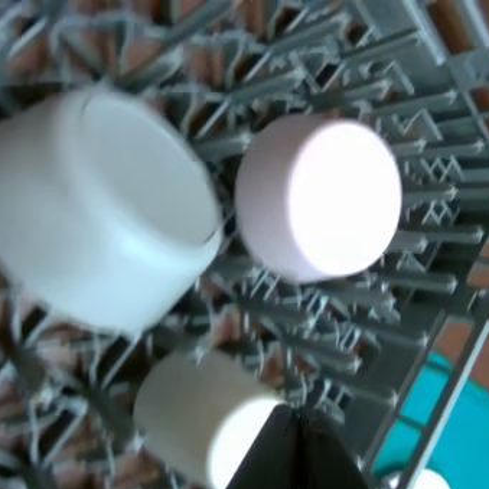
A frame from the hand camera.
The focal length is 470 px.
Query: The greyish bowl @ (90, 209) width? Use m.
Result: ~0.103 m.
Query: If you stretched a string from the greyish bowl @ (90, 209) straight to the cup @ (205, 420), how long would it be? Use m.
Result: ~0.126 m.
Query: Which has more distance from the camera: the greyish bowl @ (90, 209) or the cup @ (205, 420)?
Result: The cup.
